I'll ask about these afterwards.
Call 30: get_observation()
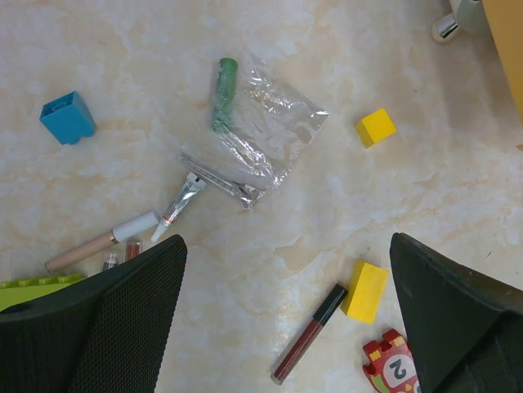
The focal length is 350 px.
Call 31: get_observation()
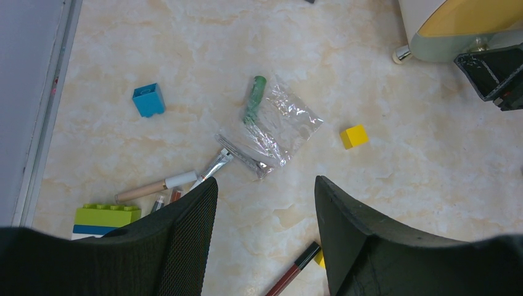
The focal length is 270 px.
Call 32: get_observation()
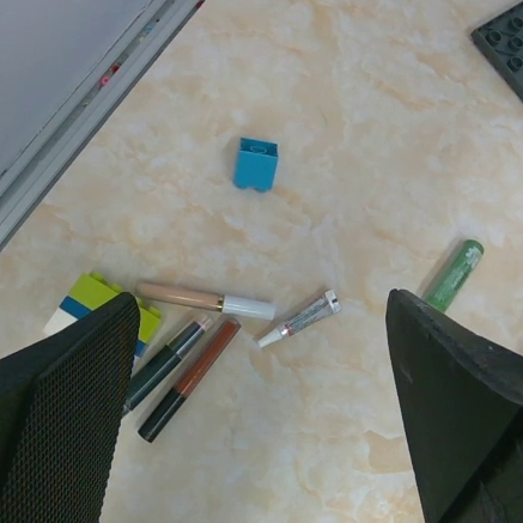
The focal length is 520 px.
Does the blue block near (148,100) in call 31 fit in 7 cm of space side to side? Yes.
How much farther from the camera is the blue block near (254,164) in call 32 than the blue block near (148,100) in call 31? 6.2 cm.
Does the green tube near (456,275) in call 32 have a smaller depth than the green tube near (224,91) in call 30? No.
